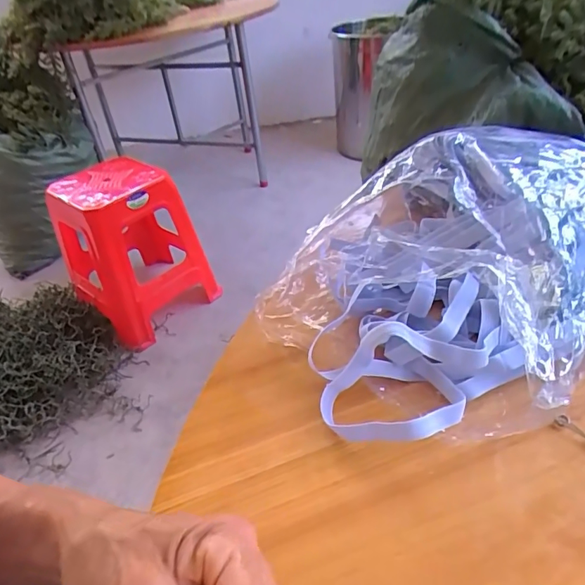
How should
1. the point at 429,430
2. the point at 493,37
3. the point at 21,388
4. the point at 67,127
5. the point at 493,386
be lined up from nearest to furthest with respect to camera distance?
1. the point at 429,430
2. the point at 493,386
3. the point at 493,37
4. the point at 21,388
5. the point at 67,127

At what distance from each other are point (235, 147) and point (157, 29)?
2.571 feet

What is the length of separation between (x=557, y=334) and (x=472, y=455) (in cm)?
9.0

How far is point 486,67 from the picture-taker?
615 mm

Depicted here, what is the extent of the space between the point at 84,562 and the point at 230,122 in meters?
2.704

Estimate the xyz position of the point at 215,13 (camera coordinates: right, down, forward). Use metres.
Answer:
(-0.376, -1.363, 2.332)

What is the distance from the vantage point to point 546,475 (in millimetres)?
264

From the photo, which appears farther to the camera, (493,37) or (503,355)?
(493,37)

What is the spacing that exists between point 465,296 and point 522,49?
0.463m

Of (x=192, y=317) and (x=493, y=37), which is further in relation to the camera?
(x=192, y=317)

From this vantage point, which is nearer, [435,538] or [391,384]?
[435,538]

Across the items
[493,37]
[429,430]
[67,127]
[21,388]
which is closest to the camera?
[429,430]

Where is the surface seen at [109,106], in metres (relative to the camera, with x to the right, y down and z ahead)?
(-0.993, -1.008, 2.592)

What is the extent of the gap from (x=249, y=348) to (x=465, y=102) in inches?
20.44

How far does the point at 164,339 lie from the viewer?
5.038 feet

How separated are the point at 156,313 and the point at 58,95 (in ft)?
3.204

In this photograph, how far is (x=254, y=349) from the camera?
375mm

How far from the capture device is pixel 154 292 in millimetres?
1580

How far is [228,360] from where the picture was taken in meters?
0.371

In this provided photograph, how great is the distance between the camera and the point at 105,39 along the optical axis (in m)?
1.721

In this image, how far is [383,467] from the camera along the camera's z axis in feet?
0.910

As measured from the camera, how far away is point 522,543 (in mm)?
239

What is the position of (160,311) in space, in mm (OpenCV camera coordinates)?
(-437, 62, 1586)
